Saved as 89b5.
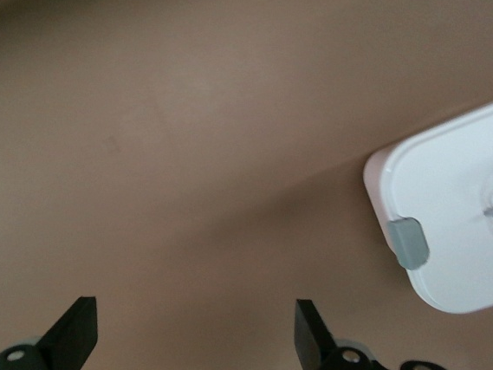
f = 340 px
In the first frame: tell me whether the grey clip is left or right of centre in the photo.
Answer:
Right
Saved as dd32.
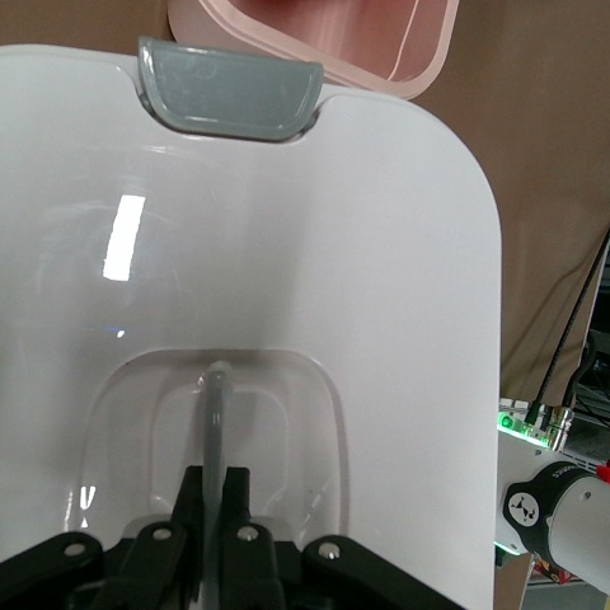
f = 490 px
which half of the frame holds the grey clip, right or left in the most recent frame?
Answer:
Left
